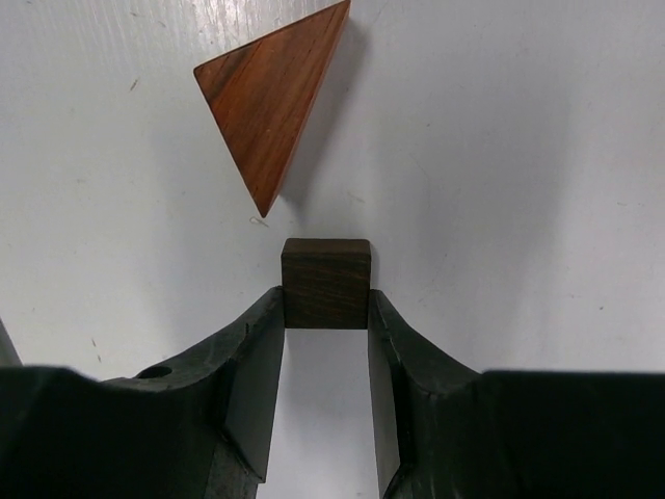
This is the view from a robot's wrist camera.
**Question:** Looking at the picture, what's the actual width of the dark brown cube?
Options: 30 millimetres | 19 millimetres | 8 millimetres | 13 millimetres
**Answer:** 30 millimetres

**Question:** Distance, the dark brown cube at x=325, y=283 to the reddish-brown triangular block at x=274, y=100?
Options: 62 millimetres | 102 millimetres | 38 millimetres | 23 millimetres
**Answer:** 62 millimetres

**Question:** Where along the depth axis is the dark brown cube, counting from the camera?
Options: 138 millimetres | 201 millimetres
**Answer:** 138 millimetres

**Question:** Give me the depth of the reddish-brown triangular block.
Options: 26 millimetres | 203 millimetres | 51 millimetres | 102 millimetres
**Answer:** 102 millimetres

